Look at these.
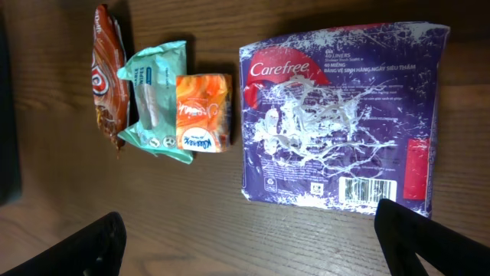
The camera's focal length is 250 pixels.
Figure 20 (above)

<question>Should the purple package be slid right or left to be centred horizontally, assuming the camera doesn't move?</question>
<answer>Left.</answer>
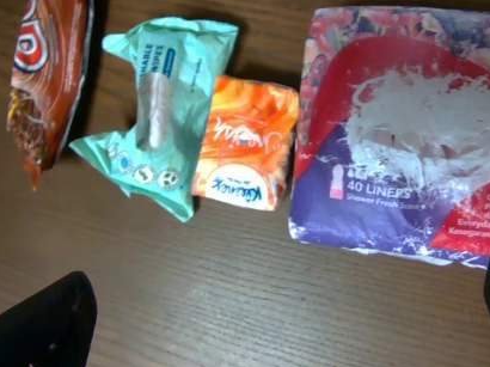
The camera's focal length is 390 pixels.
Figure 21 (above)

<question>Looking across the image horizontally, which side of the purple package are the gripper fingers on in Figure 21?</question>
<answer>Left.</answer>
